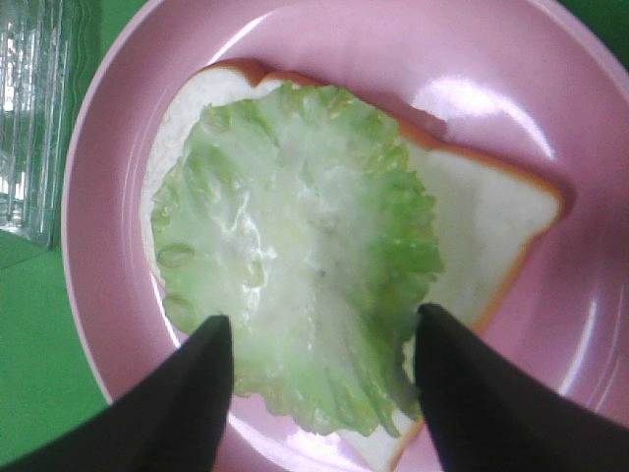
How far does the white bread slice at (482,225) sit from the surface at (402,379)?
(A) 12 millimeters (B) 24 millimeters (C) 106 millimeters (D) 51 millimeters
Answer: (D) 51 millimeters
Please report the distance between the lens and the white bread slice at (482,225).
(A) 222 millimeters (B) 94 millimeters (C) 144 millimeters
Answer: (C) 144 millimeters
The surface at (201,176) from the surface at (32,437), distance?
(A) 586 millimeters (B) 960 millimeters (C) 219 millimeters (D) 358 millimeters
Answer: (C) 219 millimeters
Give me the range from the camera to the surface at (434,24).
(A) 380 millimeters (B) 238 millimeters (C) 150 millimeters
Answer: (C) 150 millimeters
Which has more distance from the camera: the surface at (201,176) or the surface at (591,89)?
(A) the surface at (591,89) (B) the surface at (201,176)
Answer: (B) the surface at (201,176)
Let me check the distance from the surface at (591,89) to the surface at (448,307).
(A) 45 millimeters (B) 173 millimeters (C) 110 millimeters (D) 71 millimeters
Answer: (D) 71 millimeters
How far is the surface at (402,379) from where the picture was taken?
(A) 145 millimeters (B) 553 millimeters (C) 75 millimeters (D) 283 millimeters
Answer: (A) 145 millimeters
